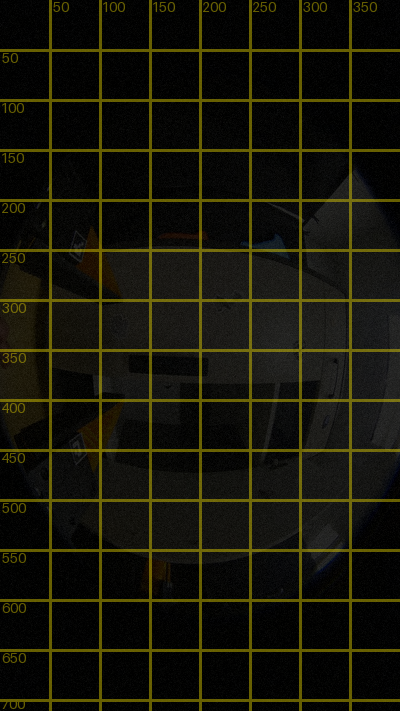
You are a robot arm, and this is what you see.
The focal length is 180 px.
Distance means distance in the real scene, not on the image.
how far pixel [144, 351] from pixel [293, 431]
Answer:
50.4 cm
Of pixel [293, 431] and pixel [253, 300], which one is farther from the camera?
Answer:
pixel [293, 431]
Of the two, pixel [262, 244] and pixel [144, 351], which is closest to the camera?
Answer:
pixel [144, 351]
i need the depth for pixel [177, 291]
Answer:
27.9 cm
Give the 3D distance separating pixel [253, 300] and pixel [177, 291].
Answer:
15.0 cm
